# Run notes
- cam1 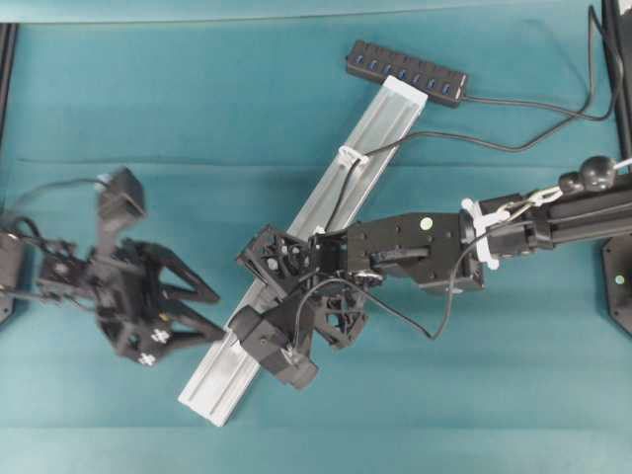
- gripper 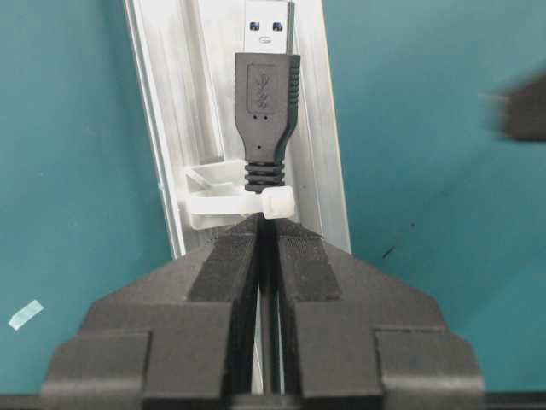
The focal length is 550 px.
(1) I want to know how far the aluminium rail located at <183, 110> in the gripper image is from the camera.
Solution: 0.17 m
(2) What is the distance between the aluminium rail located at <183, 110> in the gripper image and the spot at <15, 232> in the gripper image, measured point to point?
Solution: 0.07 m
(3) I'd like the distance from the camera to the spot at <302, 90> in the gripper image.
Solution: 0.18 m
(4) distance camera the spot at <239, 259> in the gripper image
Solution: 0.11 m
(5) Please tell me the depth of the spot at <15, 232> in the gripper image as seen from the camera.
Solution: 0.19 m
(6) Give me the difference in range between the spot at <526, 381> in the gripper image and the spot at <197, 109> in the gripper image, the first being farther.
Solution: 0.10 m
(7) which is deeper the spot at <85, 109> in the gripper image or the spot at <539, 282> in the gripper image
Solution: The spot at <539, 282> in the gripper image
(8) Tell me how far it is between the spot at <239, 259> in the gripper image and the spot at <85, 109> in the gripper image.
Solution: 0.10 m
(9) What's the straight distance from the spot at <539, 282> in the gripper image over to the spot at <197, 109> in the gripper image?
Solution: 0.19 m
